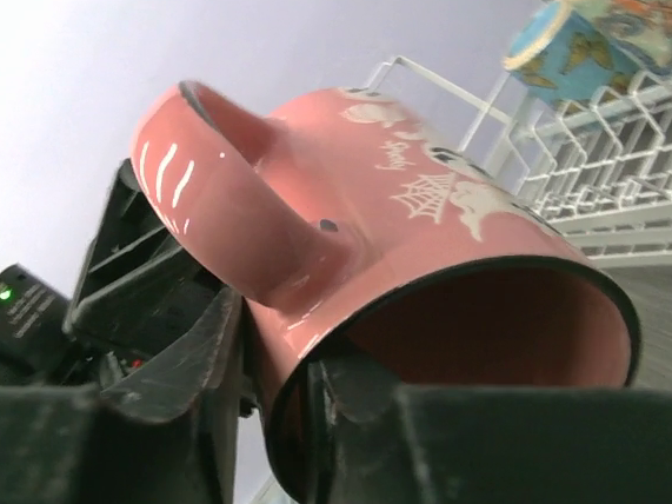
The picture puts point (414, 326) at a depth of 15.6 cm.
The distance between the lens and point (593, 223) is 37.2 cm.
The depth of point (161, 386) is 7.6 cm.
Checking point (485, 61) against point (140, 448), the farther from the camera turns out to be point (485, 61).
The offset in depth of point (505, 104) relative to point (643, 366) is 35.8 cm.
The distance separating point (643, 366) and point (161, 386) is roughly 41.1 cm.
As the crow flies, point (414, 326) to point (593, 223) is 26.8 cm.
